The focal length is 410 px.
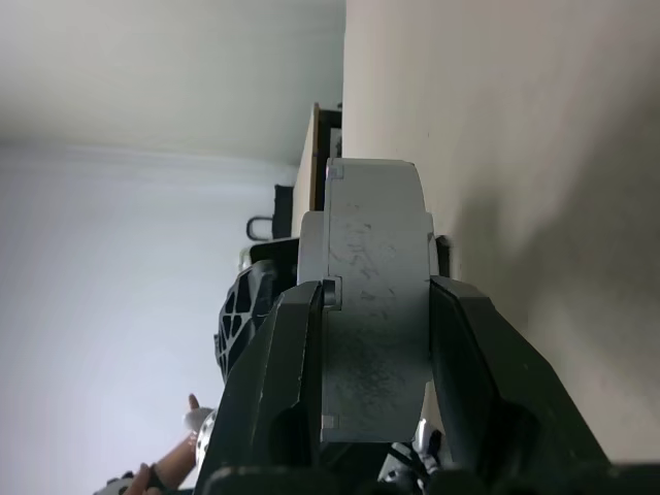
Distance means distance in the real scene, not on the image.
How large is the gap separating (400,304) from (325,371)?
24 mm

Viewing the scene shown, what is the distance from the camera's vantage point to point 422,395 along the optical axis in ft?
0.316

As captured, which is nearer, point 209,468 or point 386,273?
point 209,468

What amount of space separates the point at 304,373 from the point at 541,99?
0.176 metres

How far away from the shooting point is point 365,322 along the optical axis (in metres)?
0.093

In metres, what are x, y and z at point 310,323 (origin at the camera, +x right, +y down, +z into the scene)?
(-0.003, 0.014, 0.076)

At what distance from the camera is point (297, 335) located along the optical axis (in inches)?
2.82

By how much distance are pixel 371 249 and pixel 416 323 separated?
0.066 feet

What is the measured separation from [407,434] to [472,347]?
0.137 ft

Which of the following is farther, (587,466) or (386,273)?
(386,273)

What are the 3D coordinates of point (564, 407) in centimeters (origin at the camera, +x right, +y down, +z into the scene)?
(3.6, 2.4, 6.1)

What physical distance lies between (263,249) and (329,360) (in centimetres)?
13.8

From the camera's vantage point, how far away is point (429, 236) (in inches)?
3.94

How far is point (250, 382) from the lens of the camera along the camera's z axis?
2.55 inches

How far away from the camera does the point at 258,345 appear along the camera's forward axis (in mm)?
71

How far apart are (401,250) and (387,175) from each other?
0.024 m

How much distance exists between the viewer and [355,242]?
0.097 meters

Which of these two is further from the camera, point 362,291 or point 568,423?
point 362,291

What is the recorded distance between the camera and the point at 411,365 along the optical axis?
0.309 feet

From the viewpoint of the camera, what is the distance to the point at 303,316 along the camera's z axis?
0.076m

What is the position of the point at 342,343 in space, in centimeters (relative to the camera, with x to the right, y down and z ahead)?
(0.4, 2.2, 9.4)
